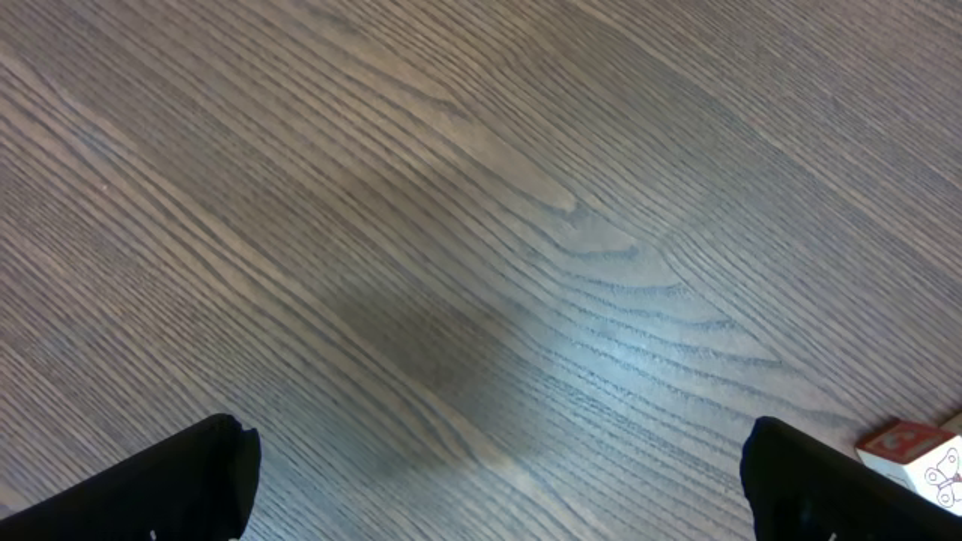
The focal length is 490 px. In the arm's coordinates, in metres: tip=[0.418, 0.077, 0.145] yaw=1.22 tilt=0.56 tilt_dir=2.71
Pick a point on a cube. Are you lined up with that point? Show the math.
Cube: at (910, 451)
Spot straight below the gripper: (467, 368)
Error right in the image: about 0.206 m
Error up in the image: about -0.035 m
Image right, in the arm's axes = (cos(yaw), sin(yaw)) = (cos(1.22), sin(1.22)) = (0.344, 0.939)
Image up, in the arm's axes = (-sin(yaw), cos(yaw)) = (-0.939, 0.344)
Move = error right * image right + error up * image up = 0.206 * (0.344, 0.939) + (-0.035) * (-0.939, 0.344) = (0.104, 0.181) m
New position = tip + move = (0.418, 0.077) + (0.104, 0.181) = (0.522, 0.258) m
Length of the move = sqrt(0.104^2 + 0.181^2) = 0.209 m
Lined up (within 0.02 m)? 0.209 >= 0.02, so no
